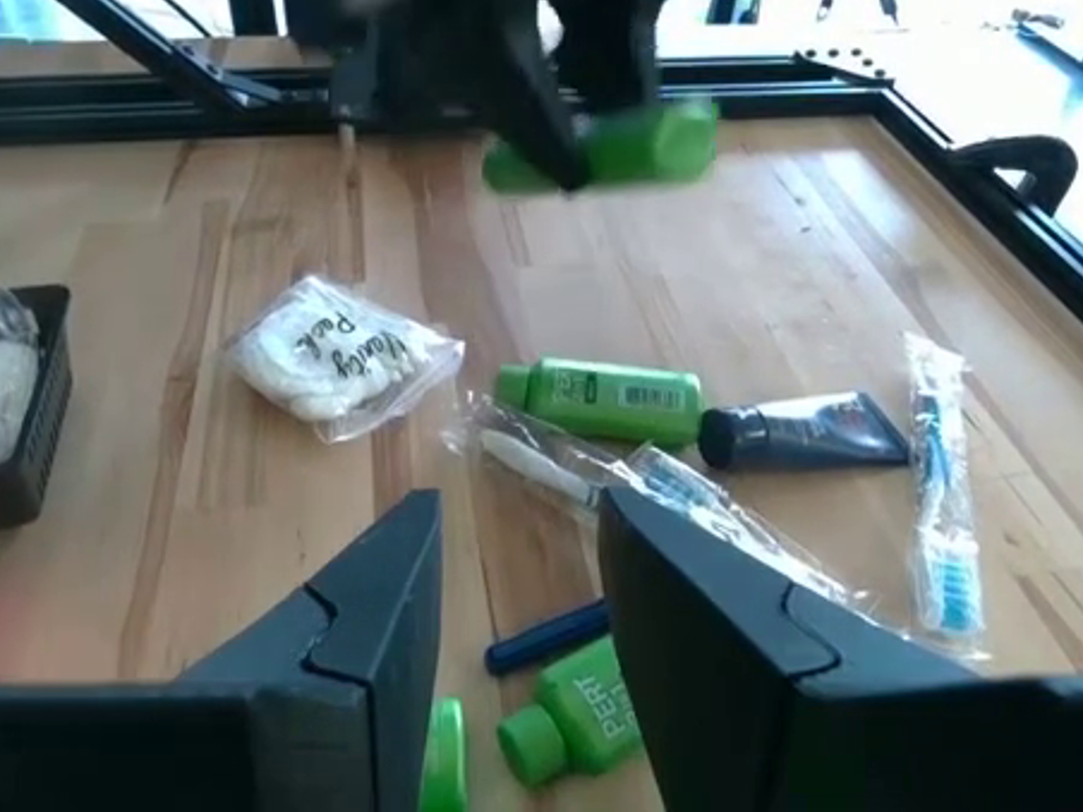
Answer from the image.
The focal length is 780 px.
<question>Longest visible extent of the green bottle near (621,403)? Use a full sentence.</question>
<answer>The estimated length of the green bottle near (621,403) is 0.094 m.</answer>
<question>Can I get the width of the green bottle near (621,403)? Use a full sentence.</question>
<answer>The true width of the green bottle near (621,403) is 0.034 m.</answer>
